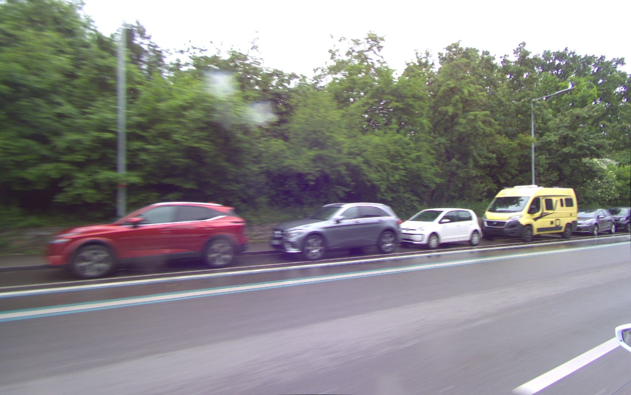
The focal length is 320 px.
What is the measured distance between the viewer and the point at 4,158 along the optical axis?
29.3ft

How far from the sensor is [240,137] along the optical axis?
474 inches

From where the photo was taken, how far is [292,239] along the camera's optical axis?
30.0 feet

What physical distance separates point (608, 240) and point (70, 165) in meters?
20.0

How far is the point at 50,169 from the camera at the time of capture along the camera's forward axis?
932 cm

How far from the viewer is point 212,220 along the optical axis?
8.16 m

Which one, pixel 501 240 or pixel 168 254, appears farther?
pixel 501 240

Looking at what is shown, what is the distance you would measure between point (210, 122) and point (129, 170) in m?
2.98

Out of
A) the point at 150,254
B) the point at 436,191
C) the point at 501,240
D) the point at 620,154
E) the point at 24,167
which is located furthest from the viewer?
the point at 620,154

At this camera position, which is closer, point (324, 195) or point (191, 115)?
point (191, 115)

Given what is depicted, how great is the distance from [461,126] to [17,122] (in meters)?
18.2

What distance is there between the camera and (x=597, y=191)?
25.9m

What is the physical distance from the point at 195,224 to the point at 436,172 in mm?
15344

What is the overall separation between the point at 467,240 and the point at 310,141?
24.7 feet

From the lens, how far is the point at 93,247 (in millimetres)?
6915

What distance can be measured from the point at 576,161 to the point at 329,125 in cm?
2214

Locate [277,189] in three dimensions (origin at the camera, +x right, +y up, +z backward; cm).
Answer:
(-200, 49, -1585)

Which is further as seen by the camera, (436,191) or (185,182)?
(436,191)

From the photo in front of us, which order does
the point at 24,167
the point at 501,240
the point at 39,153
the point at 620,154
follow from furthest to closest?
the point at 620,154
the point at 501,240
the point at 39,153
the point at 24,167

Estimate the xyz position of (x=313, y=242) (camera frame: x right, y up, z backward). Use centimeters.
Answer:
(-14, -121, -955)

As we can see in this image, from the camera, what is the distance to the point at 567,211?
16481mm

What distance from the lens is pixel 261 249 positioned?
10692mm

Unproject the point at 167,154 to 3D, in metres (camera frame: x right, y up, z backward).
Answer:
(-5.04, 1.45, -10.82)
